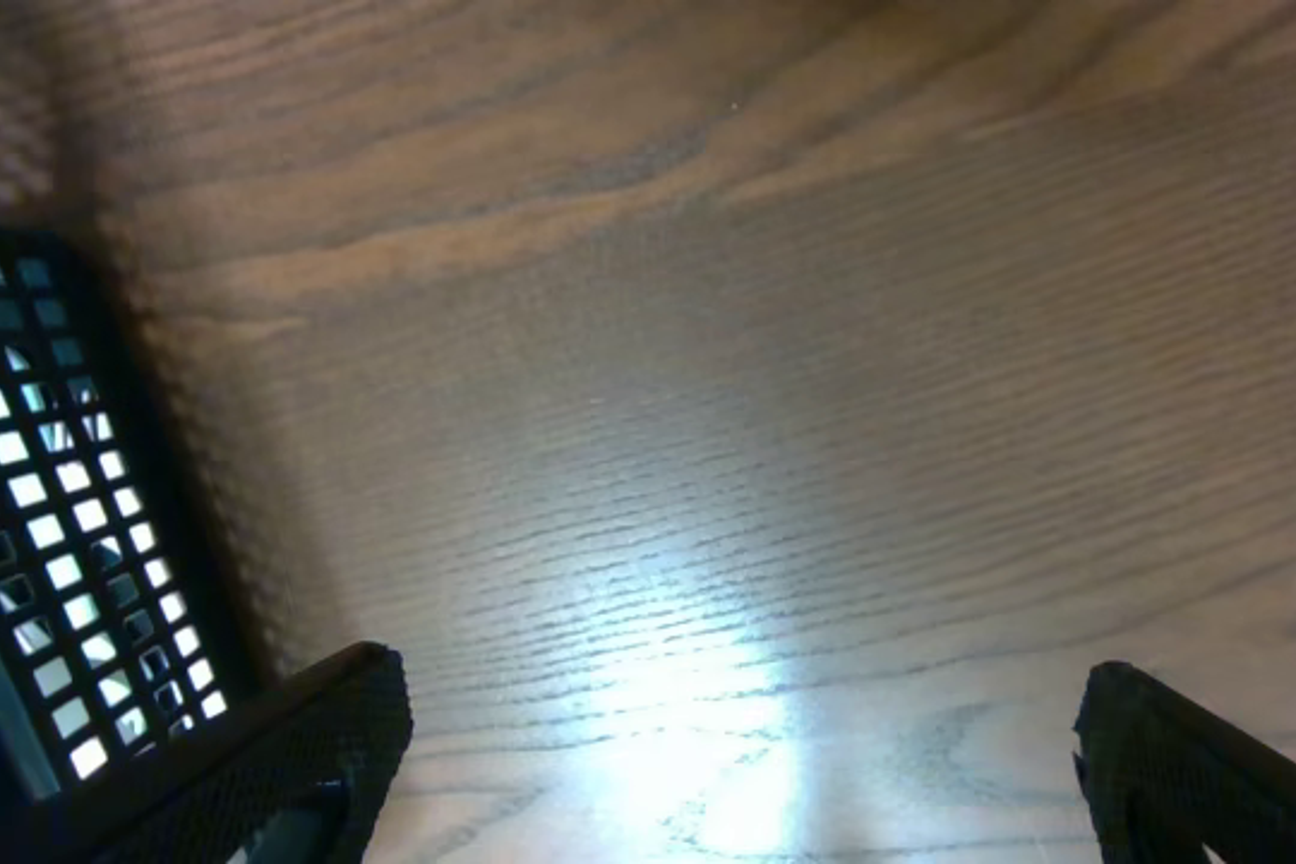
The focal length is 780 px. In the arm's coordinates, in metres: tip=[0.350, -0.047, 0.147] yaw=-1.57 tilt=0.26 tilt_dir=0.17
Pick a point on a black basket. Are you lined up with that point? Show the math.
Black basket: at (111, 649)
Where the gripper would land: (761, 454)
Gap right in the picture ≈ -0.186 m
Gap up in the picture ≈ -0.052 m
Picture right, in the arm's axes = (cos(yaw), sin(yaw)) = (cos(-1.57), sin(-1.57)) = (0.001, -1.000)
Picture up, in the arm's axes = (-sin(yaw), cos(yaw)) = (1.000, 0.001)
Move = gap right × picture right + gap up × picture up = -0.186 × (0.001, -1.000) + (-0.052) × (1.000, 0.001) = (-0.052, 0.186) m
Target = tip + move = (0.350, -0.047) + (-0.052, 0.186) = (0.298, 0.139) m
Length of the move = √((-0.052)² + 0.186²) = 0.193 m
Lined up (within 0.02 m)? 0.193 ≥ 0.02, so no
